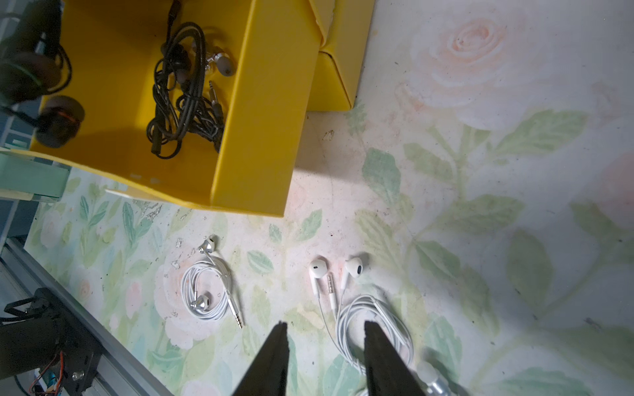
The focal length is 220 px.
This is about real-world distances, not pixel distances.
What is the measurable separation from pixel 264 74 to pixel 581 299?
228 mm

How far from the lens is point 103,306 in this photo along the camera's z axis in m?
0.32

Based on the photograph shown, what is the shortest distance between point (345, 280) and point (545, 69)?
0.22m

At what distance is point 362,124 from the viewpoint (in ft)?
0.71

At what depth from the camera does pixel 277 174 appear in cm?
12.7

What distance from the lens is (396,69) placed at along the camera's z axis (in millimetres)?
211

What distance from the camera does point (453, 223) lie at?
175 millimetres

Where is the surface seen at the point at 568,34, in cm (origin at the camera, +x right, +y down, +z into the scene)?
(18.7, -12.0, 16.7)

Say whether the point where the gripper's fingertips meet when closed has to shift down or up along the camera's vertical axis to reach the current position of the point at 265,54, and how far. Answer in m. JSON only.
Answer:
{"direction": "up", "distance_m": 0.115}

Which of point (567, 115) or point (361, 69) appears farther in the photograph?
point (361, 69)

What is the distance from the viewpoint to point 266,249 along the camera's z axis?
9.16 inches

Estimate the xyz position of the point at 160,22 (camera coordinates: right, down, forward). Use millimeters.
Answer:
(-143, -154, 200)

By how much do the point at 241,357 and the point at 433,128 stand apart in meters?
0.27

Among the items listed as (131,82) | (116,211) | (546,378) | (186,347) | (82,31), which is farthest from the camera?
(116,211)

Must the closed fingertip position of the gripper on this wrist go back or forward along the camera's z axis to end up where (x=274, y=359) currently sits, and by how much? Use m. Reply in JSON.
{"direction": "back", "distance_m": 0.022}

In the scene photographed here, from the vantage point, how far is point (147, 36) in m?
0.20

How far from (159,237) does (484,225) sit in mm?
361

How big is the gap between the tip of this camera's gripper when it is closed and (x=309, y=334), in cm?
12.3

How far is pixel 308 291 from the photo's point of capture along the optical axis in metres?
0.21

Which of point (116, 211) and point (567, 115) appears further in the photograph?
point (116, 211)

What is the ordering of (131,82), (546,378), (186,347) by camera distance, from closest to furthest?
(546,378) → (131,82) → (186,347)

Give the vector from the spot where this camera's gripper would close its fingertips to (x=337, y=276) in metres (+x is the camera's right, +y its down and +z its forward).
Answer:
(0.015, 0.009, 0.106)

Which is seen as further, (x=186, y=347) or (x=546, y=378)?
(x=186, y=347)

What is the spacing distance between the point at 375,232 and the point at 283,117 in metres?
0.12

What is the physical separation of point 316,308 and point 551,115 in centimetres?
23.3

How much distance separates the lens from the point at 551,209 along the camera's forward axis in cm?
15.5

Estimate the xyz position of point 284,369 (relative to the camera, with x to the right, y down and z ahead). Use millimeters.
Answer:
(-14, 60, 86)
